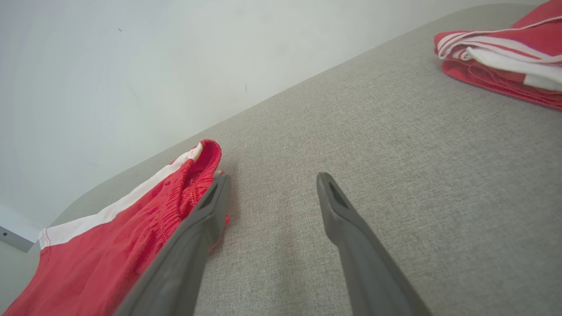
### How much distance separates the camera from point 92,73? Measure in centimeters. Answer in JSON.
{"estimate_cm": 53.9}

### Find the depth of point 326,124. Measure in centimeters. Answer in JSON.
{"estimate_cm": 23.7}

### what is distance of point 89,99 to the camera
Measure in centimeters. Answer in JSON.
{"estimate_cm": 57.4}

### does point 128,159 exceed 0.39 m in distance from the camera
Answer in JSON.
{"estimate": true}

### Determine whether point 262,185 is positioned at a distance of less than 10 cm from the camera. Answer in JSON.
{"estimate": false}

